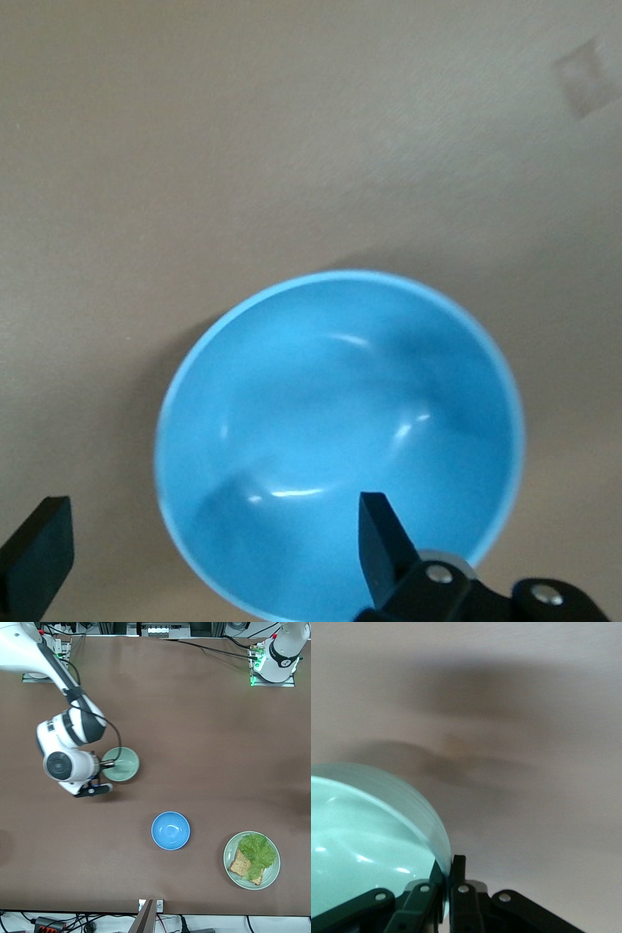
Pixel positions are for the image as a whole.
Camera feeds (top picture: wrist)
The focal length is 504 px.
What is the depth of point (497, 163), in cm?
23.0
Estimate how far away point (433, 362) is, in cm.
20.7
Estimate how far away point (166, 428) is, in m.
0.17
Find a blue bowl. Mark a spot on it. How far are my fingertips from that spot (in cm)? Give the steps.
Where the fingertips would meet: pixel (217, 506), depth ≈ 16.4 cm
Blue bowl: pixel (338, 441), depth ≈ 22.7 cm
Ahead = object depth - fingertip depth = 22.7 - 16.4 = 6.3 cm
Right of the fingertips ≈ 5.1 cm
Down from the fingertips ≈ -0.6 cm
Total distance = √(ahead² + right² + down²) = √(6.3² + 5.1² + (-0.6)²) = 8.1 cm
